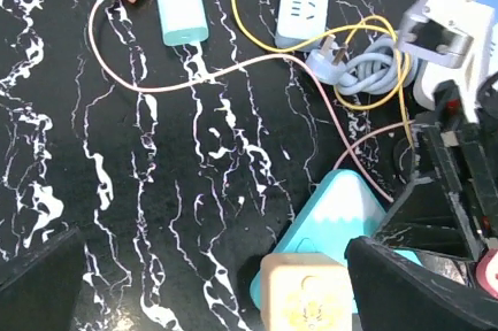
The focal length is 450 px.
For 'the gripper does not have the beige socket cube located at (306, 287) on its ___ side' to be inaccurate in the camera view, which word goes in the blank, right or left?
Right.
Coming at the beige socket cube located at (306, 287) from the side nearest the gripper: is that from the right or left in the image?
Left.
